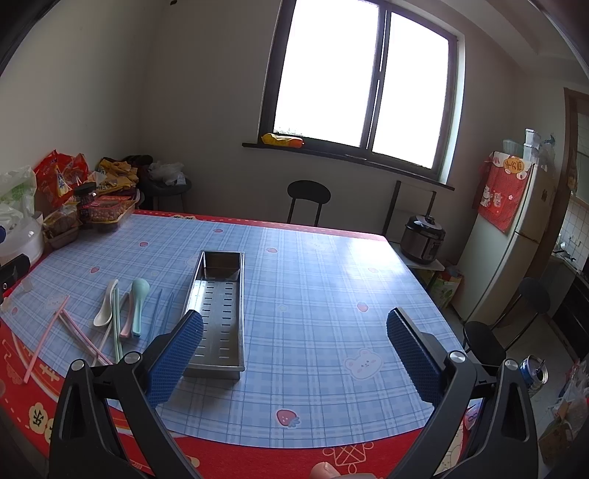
Measured in 3D, the distance from pixel (x=269, y=256) to pixel (x=286, y=358) is 29.1cm.
Between pixel (x=310, y=241) and pixel (x=269, y=256), the one closer to the camera is pixel (x=269, y=256).
For pixel (x=355, y=129) versus pixel (x=225, y=318), the deeper object is pixel (x=355, y=129).
Of pixel (x=457, y=279) and pixel (x=299, y=406), the more distant from the viewpoint is pixel (x=457, y=279).
The straight-line distance between pixel (x=457, y=279) and pixel (x=355, y=129) is 138.2cm.
